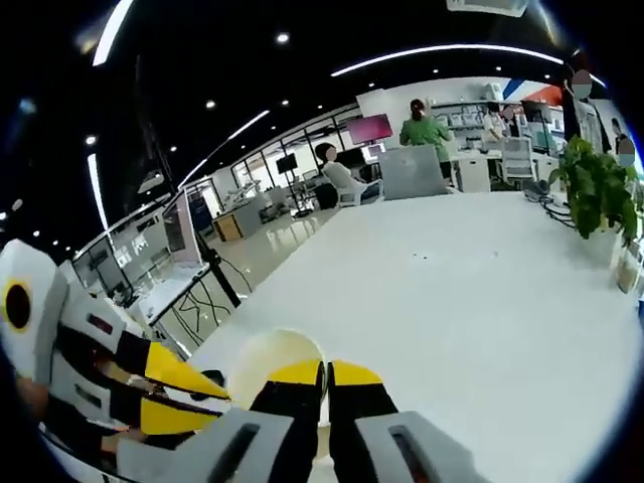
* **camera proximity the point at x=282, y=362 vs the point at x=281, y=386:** the point at x=281, y=386
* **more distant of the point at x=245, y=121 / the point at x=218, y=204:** the point at x=218, y=204
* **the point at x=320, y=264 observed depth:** 682 mm
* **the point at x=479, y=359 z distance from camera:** 226 mm
